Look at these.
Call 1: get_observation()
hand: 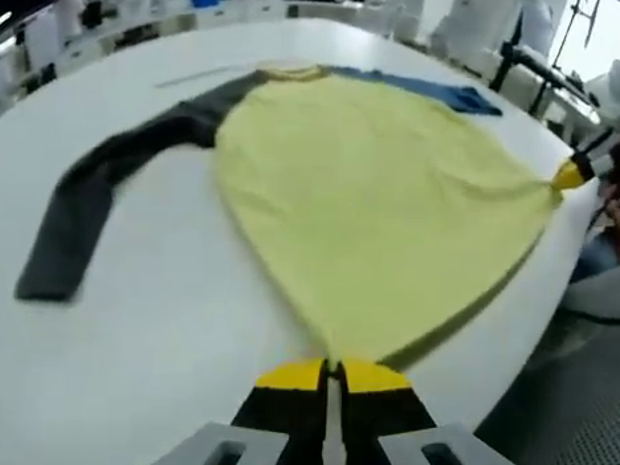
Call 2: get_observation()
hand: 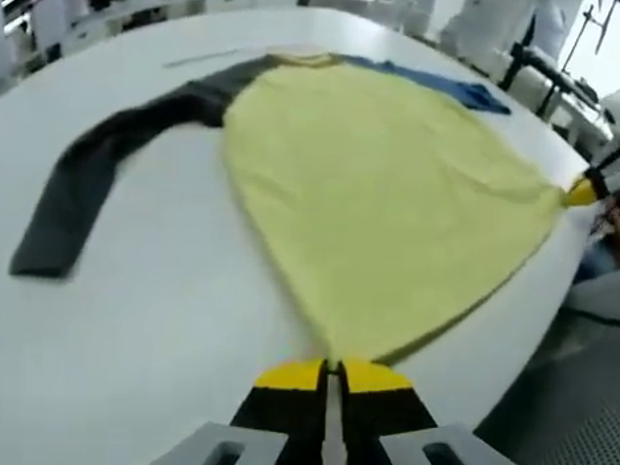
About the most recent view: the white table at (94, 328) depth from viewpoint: 5.0 inches
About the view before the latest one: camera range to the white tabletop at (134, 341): 5.5 inches
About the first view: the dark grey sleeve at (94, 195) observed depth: 8.1 inches
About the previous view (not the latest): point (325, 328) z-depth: 5.9 inches
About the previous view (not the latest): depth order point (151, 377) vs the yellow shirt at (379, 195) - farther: the yellow shirt at (379, 195)
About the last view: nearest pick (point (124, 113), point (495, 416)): point (495, 416)
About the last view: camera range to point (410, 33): 106.4 inches
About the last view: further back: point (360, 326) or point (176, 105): point (176, 105)
